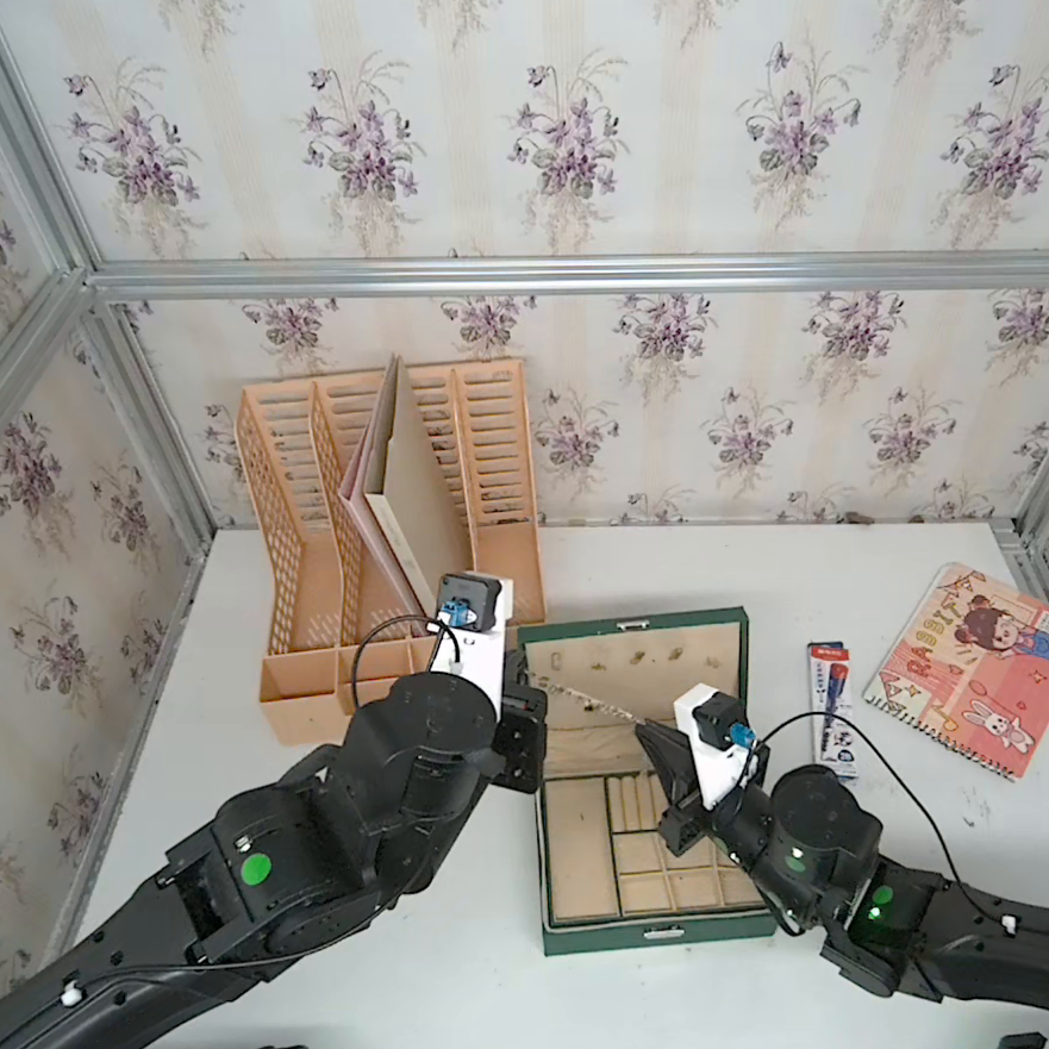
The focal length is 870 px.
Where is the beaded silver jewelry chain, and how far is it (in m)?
(597, 675), 0.885 m
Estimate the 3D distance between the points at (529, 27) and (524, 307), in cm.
28.9
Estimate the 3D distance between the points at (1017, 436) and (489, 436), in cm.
70.7
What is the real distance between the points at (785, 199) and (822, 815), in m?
0.683
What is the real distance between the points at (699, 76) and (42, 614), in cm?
87.2
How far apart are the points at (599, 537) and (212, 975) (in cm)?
89.8
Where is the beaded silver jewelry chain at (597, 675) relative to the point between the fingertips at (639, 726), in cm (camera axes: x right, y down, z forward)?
-3.6, -3.4, 13.2
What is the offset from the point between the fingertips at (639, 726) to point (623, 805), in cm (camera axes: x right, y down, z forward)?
-0.9, 10.2, 14.8
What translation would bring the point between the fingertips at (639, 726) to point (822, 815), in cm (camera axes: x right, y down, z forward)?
11.2, 3.5, -17.2
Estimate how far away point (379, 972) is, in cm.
120.6
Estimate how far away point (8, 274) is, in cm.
86.0
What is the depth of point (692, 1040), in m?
0.842
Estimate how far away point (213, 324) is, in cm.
104.1
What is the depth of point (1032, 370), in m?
1.098
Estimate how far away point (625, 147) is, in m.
0.904
